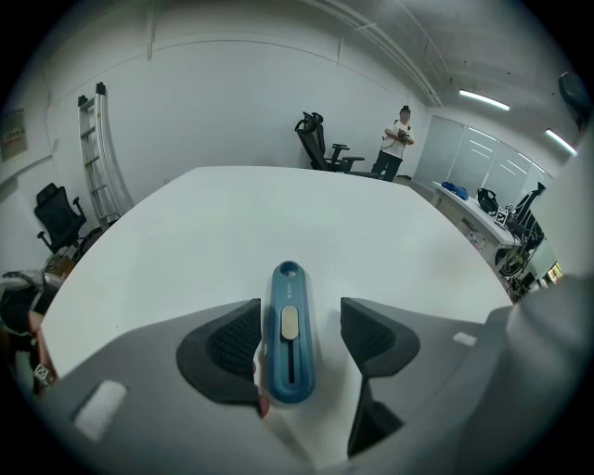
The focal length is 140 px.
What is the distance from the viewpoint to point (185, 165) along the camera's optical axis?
4.037 meters

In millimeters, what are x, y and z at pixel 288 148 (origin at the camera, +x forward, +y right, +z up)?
(5229, -514, 3733)

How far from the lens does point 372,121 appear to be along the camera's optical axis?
5.461 metres

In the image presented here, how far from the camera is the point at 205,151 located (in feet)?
13.352

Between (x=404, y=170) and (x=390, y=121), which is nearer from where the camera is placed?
(x=390, y=121)

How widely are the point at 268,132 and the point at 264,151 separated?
0.763 meters

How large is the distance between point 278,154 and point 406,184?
903.7 centimetres

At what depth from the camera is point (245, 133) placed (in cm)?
422.5

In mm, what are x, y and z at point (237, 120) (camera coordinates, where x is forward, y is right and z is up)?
(3801, -2192, 4136)

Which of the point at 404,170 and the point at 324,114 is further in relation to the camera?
the point at 404,170

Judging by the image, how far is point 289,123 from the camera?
4.539 m

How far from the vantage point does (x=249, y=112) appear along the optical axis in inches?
148.71

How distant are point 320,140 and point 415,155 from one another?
8497 millimetres

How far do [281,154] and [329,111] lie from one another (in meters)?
2.776

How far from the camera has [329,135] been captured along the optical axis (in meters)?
5.449

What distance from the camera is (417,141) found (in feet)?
23.055

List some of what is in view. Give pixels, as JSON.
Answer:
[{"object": "slim blue plastic utility knife", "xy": [289, 340]}, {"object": "black office chair", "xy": [316, 151]}, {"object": "person", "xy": [396, 139]}]
